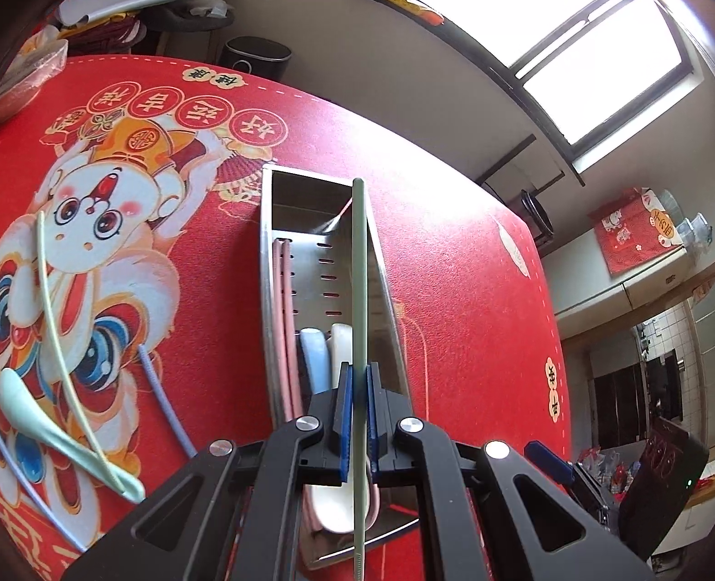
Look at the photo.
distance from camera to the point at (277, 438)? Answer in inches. 2.8 inches
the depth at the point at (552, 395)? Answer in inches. 14.2 inches
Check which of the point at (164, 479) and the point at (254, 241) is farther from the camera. the point at (254, 241)
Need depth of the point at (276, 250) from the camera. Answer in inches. 8.4 inches
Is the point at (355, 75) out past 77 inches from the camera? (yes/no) no
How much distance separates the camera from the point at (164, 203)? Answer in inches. 7.1 inches
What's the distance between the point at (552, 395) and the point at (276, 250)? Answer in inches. 18.2 inches
